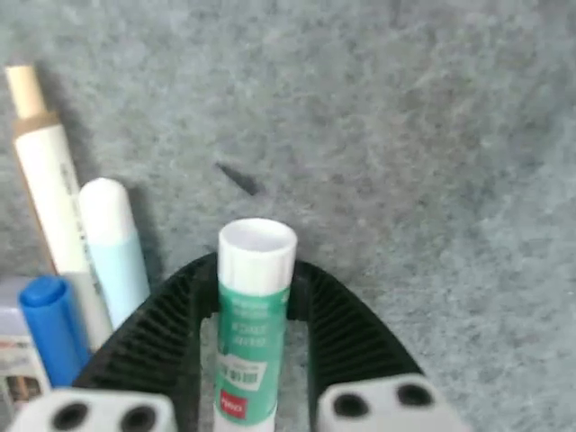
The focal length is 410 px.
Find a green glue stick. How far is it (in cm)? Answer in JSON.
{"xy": [254, 323], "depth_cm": 10.3}
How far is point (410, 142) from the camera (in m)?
0.100
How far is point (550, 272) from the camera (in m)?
0.116
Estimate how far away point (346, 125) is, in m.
0.098
